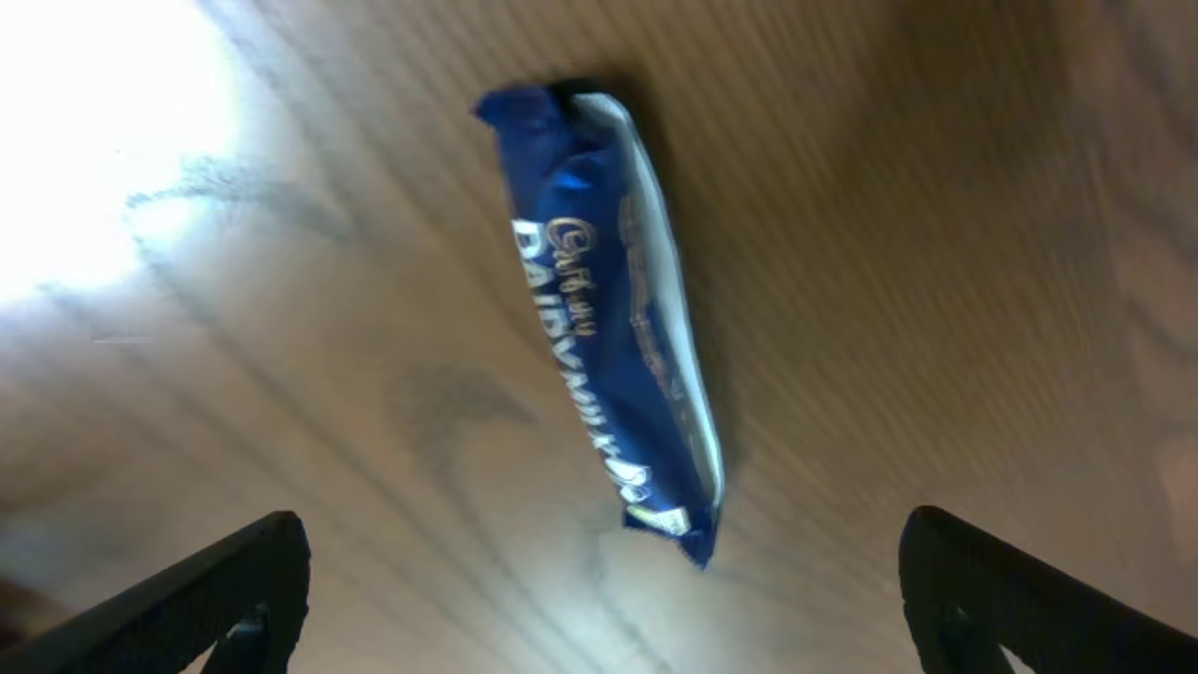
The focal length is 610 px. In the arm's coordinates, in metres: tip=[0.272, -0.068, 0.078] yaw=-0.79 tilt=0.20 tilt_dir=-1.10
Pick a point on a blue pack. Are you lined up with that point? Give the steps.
Blue pack: at (596, 246)
Going straight down, the gripper lands at: (533, 309)
Error right in the image ≈ 0.013 m
Error up in the image ≈ 0.027 m
Image right, in the arm's axes = (cos(yaw), sin(yaw)) = (cos(-0.79), sin(-0.79)) = (0.704, -0.710)
Image up, in the arm's axes = (-sin(yaw), cos(yaw)) = (0.710, 0.704)
Move = error right × image right + error up × image up = 0.013 × (0.704, -0.710) + 0.027 × (0.710, 0.704) = (0.028, 0.010) m
Target = tip + move = (0.272, -0.068) + (0.028, 0.010) = (0.300, -0.058) m
Distance to move = √(0.028² + 0.010²) = 0.030 m
Lined up (within 0.02 m)? 0.030 ≥ 0.02, so no
